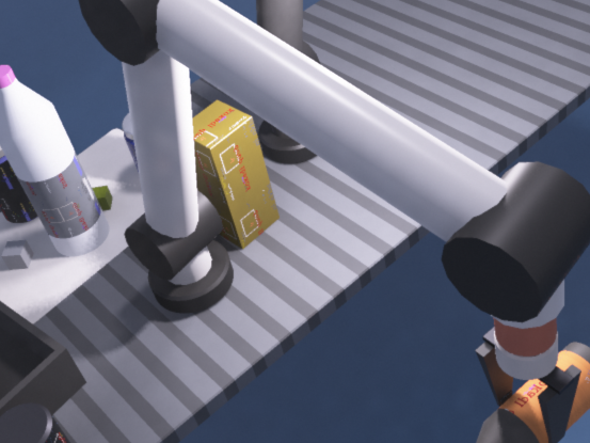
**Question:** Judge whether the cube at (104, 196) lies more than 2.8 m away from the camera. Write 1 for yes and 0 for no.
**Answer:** 0

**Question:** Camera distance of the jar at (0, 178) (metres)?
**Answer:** 1.33 m, roughly.

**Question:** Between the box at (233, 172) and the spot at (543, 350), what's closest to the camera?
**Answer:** It looks like the spot at (543, 350) is nearer.

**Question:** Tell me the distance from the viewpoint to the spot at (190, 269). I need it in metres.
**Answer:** 1.18 m, roughly.

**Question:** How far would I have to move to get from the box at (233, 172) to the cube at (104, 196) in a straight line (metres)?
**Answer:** Roughly 0.28 m in a straight line.

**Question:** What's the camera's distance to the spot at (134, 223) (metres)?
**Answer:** It's 1.14 m away.

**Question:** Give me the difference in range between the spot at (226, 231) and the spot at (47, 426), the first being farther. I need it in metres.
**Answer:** 0.29 m, approximately.

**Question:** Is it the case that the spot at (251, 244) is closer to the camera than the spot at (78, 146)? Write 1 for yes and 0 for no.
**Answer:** 1

